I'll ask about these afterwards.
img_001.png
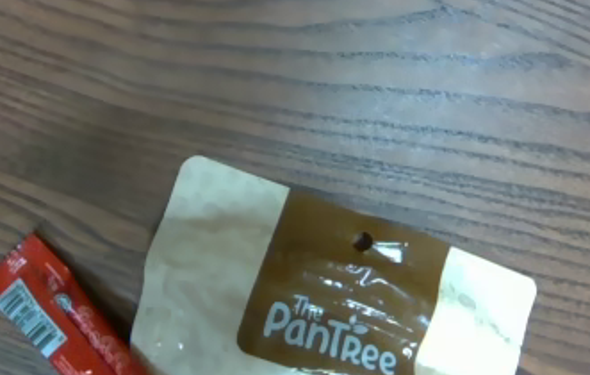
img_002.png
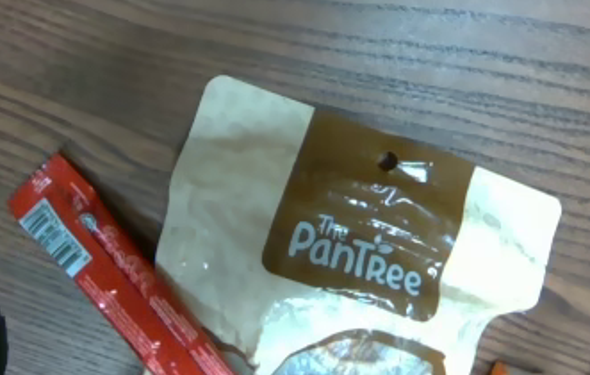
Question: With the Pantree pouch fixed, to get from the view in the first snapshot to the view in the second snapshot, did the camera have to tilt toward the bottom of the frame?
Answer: yes

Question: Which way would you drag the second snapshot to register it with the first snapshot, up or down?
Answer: down

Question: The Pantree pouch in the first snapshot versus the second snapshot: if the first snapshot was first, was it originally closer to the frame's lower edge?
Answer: yes

